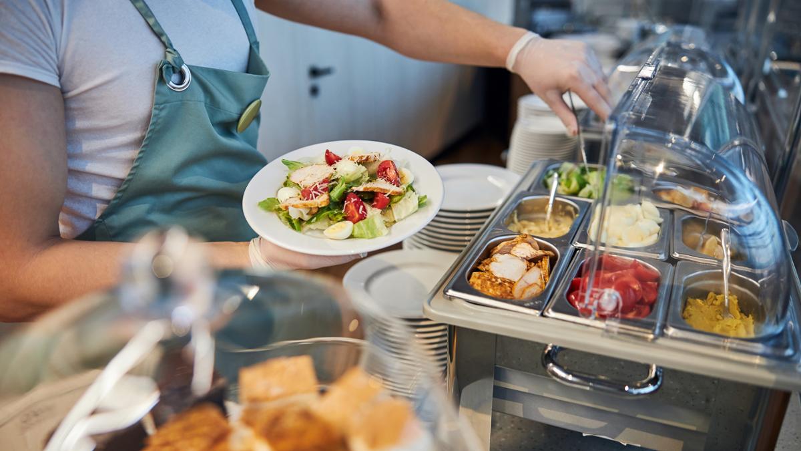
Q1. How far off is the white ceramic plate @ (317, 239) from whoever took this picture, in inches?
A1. Maybe 37.7in.

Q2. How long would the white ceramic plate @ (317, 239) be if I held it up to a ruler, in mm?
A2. Looks like 260mm.

